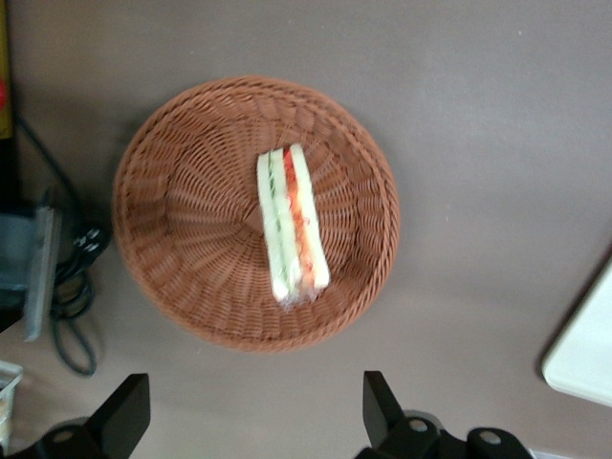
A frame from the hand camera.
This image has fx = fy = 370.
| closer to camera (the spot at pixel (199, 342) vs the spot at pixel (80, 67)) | the spot at pixel (80, 67) |
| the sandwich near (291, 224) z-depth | 0.332 m |
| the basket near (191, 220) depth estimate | 0.416 m |
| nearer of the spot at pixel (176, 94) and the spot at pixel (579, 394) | the spot at pixel (176, 94) |
